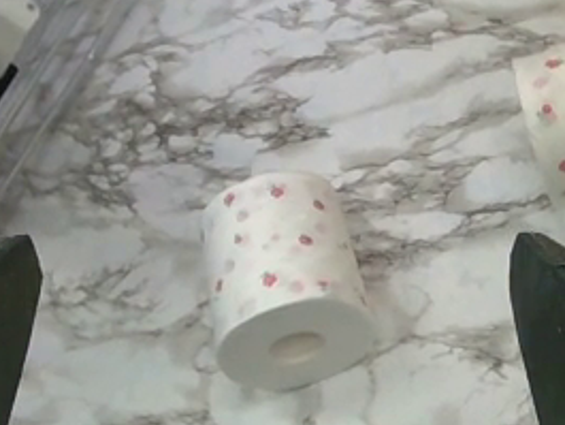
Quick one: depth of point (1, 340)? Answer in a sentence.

I'd say 13.4 centimeters.

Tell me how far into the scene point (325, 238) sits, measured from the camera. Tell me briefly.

Roughly 57.8 centimeters.

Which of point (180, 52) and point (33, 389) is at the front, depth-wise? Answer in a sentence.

Point (33, 389) is closer to the camera.

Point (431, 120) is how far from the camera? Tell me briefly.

Depth: 70.1 centimeters.

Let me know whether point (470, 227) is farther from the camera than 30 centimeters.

yes

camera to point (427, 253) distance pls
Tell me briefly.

Somewhere near 63.1 centimeters.

